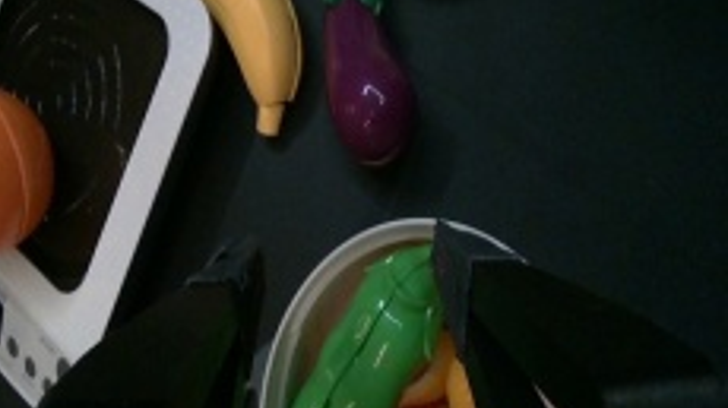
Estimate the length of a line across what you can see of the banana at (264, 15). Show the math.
Real size ~ 3.4 cm
Edge pixels: (225, 37), (289, 3)
Size in pixels = sqrt((289 - 225)**2 + (37 - 3)**2) = 72 px
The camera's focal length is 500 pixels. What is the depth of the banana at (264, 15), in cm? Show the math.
Depth = focal length * real size / size in pixels = 500 * 3.4 / 72 = 23.6 cm
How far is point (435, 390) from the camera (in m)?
0.197
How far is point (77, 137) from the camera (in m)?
0.254
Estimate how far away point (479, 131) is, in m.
0.221
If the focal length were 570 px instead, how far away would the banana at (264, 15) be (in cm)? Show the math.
Depth = focal length * real size / size in pixels = 570 * 3.4 / 72 = 26.9 cm
